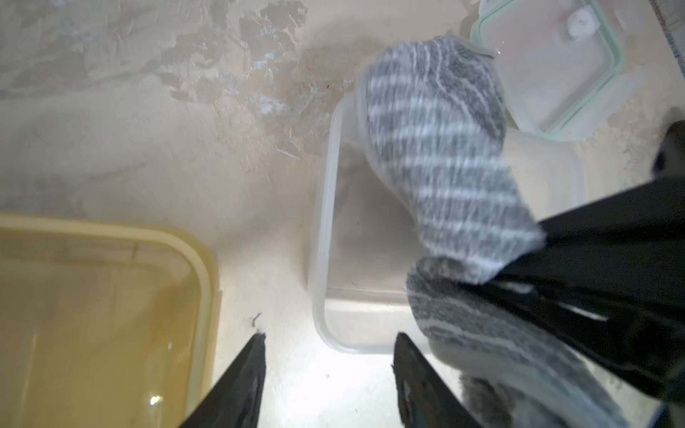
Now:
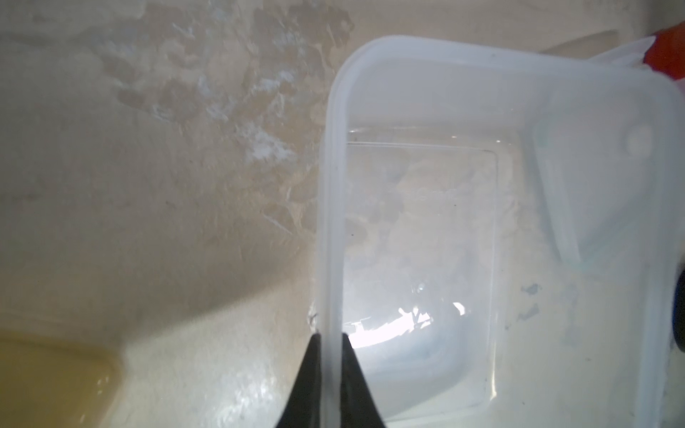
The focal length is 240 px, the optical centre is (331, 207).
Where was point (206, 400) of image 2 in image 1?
[270, 276]
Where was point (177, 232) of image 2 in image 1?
[226, 171]
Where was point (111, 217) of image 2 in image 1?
[186, 168]
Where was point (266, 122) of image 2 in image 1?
[264, 88]
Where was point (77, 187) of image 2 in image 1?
[164, 154]
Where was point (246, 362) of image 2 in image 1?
[289, 248]
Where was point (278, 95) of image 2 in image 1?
[267, 69]
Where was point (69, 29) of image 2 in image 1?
[139, 64]
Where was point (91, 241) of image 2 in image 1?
[178, 185]
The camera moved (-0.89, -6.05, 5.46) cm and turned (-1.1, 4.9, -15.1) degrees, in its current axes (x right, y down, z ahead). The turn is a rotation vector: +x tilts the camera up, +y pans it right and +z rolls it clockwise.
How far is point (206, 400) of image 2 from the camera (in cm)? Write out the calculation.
In image 1: (270, 276)
Lens distortion: small, but non-square pixels can throw off triangulation
Depth ~ 11.8 cm
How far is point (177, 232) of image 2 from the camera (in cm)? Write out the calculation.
In image 1: (226, 171)
Lens distortion: small
Without the rotation = (226, 171) rotated by (1.1, -4.9, 15.1) degrees = (215, 135)
Shift in y = 135 - 232 = -97 px
Pixels from centre = 135 - 207 = -72 px
Depth = (focal length * move down - pixels from centre * move ahead) / shift = (240 * (-6.05) - (-72) * 5.46) / (-97) = (-1452 - (-393.12)) / (-97) = -1058.88 / (-97) = 10.9 cm
